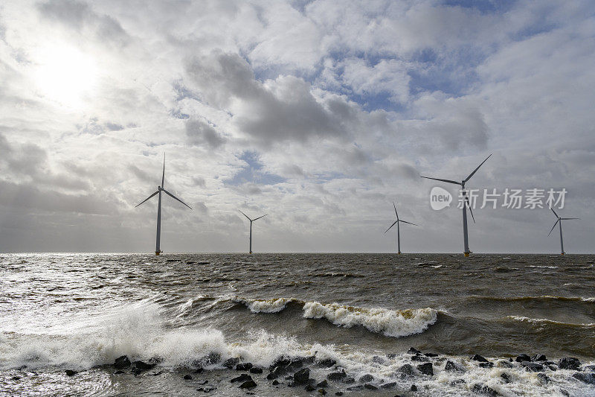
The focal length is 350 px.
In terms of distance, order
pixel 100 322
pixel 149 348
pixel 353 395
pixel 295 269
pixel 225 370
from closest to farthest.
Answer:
1. pixel 353 395
2. pixel 225 370
3. pixel 149 348
4. pixel 100 322
5. pixel 295 269

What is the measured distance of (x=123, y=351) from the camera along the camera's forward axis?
45.7 ft

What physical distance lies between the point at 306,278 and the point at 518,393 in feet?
101

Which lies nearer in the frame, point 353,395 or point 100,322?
point 353,395

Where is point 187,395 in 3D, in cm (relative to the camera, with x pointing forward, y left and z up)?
(980, 309, -551)

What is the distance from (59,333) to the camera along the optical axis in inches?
691

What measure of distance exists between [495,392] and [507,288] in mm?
23504

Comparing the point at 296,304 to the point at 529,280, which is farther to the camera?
the point at 529,280

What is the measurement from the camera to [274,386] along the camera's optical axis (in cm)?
1046

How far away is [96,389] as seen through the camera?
10328mm

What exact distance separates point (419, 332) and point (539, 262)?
79.8 meters

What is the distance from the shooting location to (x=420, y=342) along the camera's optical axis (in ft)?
50.6

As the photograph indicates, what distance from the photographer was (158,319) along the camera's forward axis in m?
20.8

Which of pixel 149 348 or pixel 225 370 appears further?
pixel 149 348

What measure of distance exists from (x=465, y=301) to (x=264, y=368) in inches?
650

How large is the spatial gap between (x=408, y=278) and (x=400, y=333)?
23605 millimetres

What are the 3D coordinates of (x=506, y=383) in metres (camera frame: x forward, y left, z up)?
(10.33, -6.15, -5.43)

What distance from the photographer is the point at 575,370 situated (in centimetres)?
1137

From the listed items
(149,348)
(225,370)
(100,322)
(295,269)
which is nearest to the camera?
(225,370)

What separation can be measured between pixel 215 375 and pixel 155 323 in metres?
9.95

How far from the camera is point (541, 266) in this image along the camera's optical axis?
62031 mm

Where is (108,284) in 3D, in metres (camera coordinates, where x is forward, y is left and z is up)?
(38.06, 20.55, -9.37)

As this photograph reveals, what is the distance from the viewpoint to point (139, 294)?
100 ft
